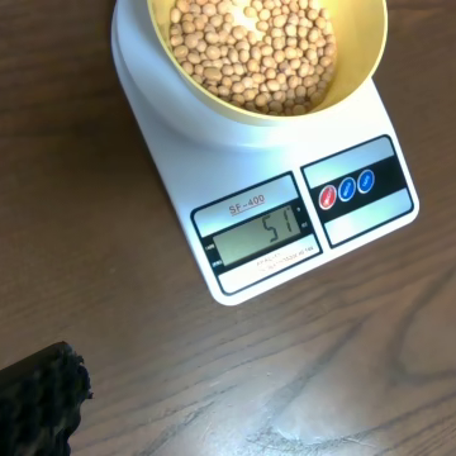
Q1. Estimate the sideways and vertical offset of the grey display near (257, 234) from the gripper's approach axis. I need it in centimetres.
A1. Left by 1.4 centimetres, down by 4.1 centimetres

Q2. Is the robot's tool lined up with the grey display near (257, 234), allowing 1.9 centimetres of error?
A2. No

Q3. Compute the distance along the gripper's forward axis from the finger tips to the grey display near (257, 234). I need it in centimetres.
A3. 15.1 centimetres

